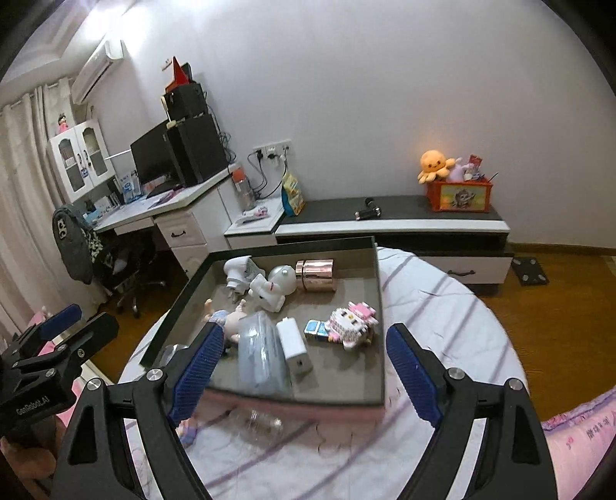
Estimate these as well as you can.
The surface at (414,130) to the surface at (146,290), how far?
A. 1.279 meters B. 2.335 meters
B
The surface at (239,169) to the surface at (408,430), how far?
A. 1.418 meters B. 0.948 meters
A
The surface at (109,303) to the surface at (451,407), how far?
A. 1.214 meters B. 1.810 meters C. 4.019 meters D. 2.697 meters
D
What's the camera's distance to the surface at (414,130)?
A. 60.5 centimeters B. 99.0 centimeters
B
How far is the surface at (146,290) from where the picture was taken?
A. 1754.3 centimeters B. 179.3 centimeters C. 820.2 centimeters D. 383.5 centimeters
B
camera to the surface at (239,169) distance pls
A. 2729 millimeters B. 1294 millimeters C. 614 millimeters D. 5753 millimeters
B
